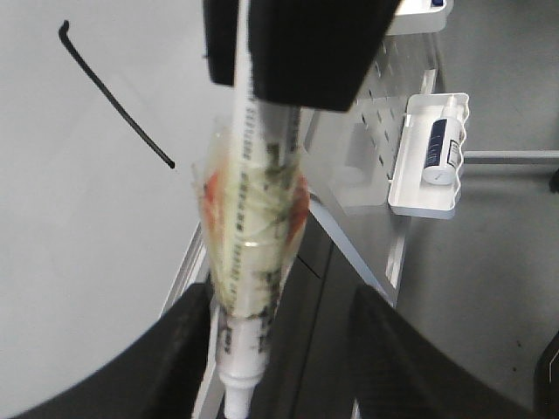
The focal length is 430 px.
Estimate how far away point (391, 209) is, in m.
0.592
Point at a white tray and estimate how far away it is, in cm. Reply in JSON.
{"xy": [410, 195], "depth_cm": 57.9}
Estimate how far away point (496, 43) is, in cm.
121.6
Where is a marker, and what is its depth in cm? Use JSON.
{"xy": [252, 262], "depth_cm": 10.2}
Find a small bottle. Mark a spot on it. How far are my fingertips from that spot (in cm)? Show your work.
Where the fingertips would meet: pixel (278, 314), depth ≈ 11.6 cm
Small bottle: pixel (439, 148), depth ≈ 57.4 cm
Forward = object depth - fingertip depth = 57.4 - 11.6 = 45.8 cm
Right of the fingertips ≈ 21.2 cm
Down from the fingertips ≈ -9.0 cm
Distance = sqrt(forward^2 + right^2 + down^2) = sqrt(45.8^2 + 21.2^2 + (-9.0)^2) = 51.3 cm
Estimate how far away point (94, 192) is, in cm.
27.6
